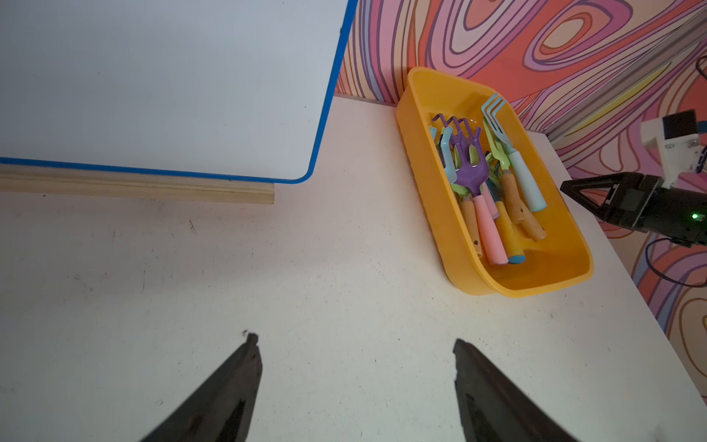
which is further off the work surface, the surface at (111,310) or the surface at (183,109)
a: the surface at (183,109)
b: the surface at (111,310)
a

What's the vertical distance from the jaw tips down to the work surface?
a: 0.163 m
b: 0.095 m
a

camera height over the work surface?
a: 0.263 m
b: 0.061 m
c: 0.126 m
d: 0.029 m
a

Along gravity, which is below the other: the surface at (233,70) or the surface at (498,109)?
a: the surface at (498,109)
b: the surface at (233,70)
a

